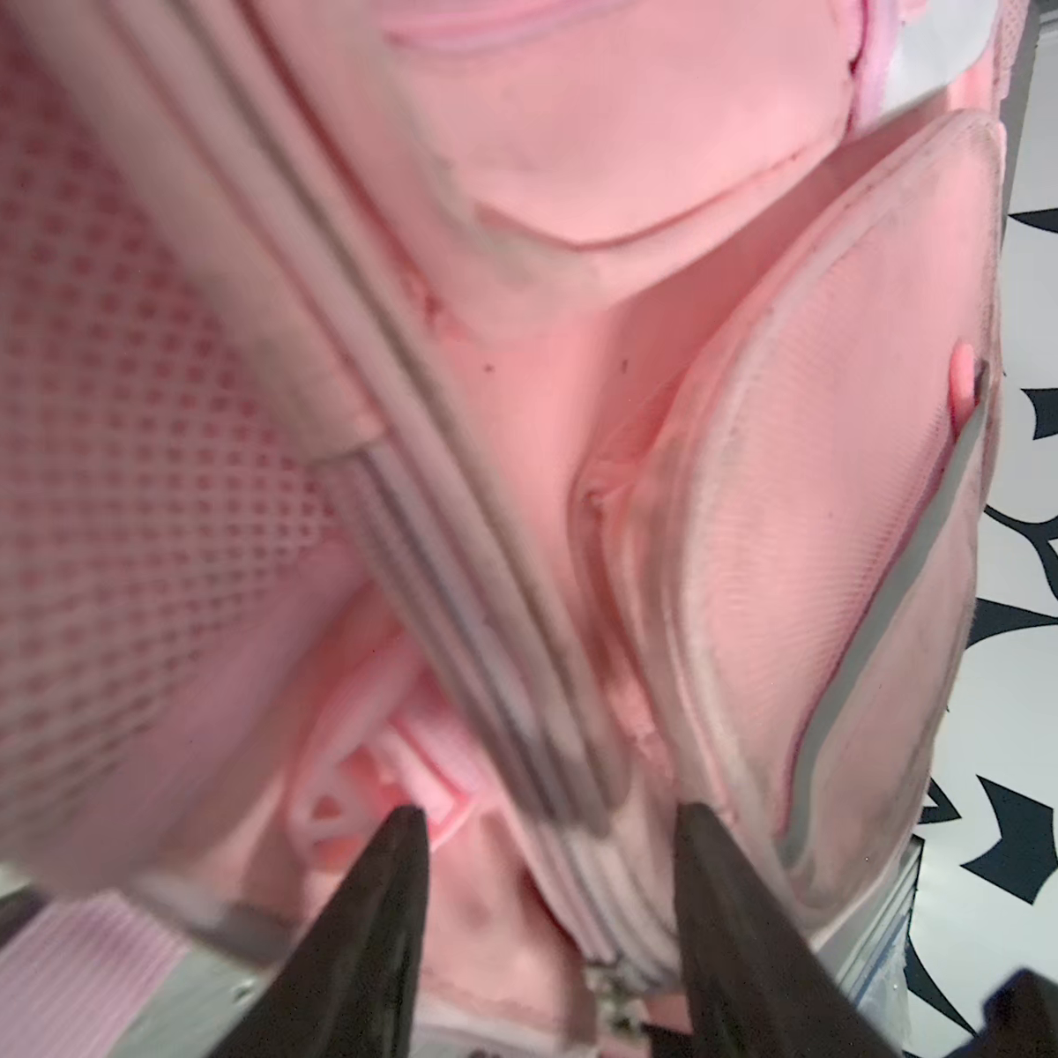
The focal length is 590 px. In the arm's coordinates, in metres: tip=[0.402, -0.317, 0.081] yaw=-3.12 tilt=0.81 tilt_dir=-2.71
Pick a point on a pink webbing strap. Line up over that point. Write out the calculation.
Pink webbing strap: at (62, 989)
Spot straight below the gripper: (521, 839)
Offset right in the picture: about -0.056 m
Offset up in the picture: about -0.019 m
Picture right, in the arm's axes = (cos(yaw), sin(yaw)) = (cos(-3.12), sin(-3.12)) = (-1.000, -0.022)
Picture up, in the arm's axes = (-sin(yaw), cos(yaw)) = (0.022, -1.000)
Move = offset right * picture right + offset up * picture up = -0.056 * (-1.000, -0.022) + (-0.019) * (0.022, -1.000) = (0.056, 0.020) m
New position = tip + move = (0.402, -0.317) + (0.056, 0.020) = (0.458, -0.297) m
Distance to move = sqrt(0.056^2 + 0.020^2) = 0.059 m
Already lined up (within 0.02 m)? 0.059 >= 0.02, so no
